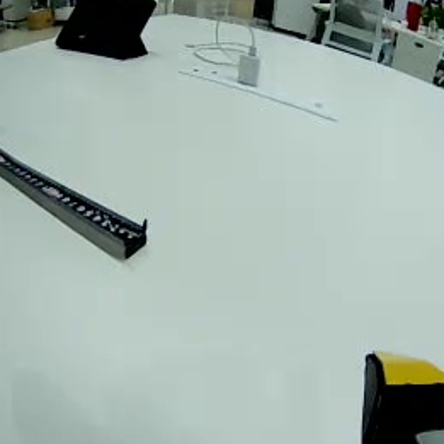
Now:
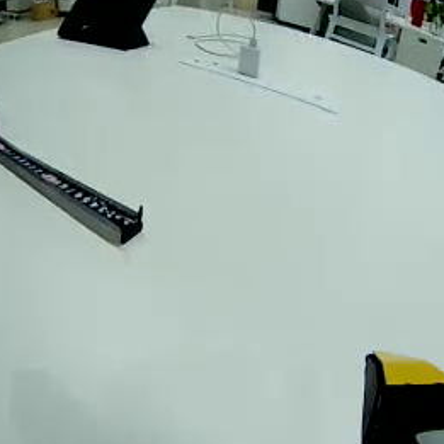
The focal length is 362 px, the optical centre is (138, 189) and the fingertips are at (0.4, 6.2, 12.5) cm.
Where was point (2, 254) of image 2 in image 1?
[3, 268]
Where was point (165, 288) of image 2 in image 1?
[170, 300]
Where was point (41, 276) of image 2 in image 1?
[44, 290]
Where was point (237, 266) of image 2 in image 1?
[241, 276]
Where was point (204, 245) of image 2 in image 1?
[208, 256]
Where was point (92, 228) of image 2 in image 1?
[95, 241]
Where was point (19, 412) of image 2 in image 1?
[19, 419]
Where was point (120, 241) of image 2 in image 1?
[124, 255]
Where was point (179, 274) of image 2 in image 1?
[183, 286]
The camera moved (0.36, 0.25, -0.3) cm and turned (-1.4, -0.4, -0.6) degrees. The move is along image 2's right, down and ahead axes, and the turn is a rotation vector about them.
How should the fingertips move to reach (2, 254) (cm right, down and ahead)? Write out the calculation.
Same point in image 1: (3, 268)
Lens distortion: too large to triangulate
Depth ≈ 26.7 cm
Right of the camera ≈ -10.7 cm
Down from the camera ≈ 5.1 cm
From the fingertips = (right, down, depth) − fingertips = (-10.7, 5.1, 26.7) − (0.4, 6.2, 12.5) = (-11.1, -1.1, 14.2) cm
Would closing now pinch that exact spot? no
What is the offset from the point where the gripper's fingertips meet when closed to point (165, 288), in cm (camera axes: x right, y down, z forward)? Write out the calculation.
Same point in image 1: (170, 300)
Lens distortion: small
With the camera's turn undone = (170, 300) rotated by (1.4, 0.4, 0.6) degrees = (171, 291)
Shift in x = 171 − 165 = 6 px, too small to triangulate
Depth ≈ 24.6 cm
Right of the camera ≈ 1.9 cm
Down from the camera ≈ 6.9 cm
From the fingertips = (right, down, depth) − fingertips = (1.9, 6.9, 24.6) − (0.4, 6.2, 12.5) = (1.5, 0.7, 12.1) cm
Would closing now pinch that exact spot? no
